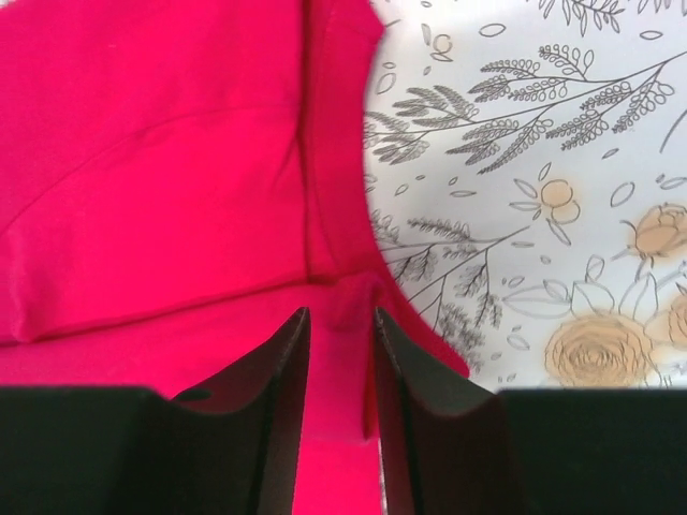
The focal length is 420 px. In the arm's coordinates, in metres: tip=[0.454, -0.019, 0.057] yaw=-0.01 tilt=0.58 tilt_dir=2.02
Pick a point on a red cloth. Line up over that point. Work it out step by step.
Red cloth: pixel (183, 206)
Where the gripper would land: (359, 285)
Error right in the image ≈ -0.086 m
Error up in the image ≈ 0.027 m
Image right, in the arm's axes = (cos(yaw), sin(yaw)) = (cos(-0.01), sin(-0.01)) = (1.000, -0.010)
Image up, in the arm's axes = (-sin(yaw), cos(yaw)) = (0.010, 1.000)
Move = error right × image right + error up × image up = -0.086 × (1.000, -0.010) + 0.027 × (0.010, 1.000) = (-0.086, 0.028) m
Target = tip + move = (0.454, -0.019) + (-0.086, 0.028) = (0.368, 0.009) m
Distance to move = √((-0.086)² + 0.028²) = 0.090 m
Lined up before moving (within 0.02 m)? 0.090 ≥ 0.02, so no
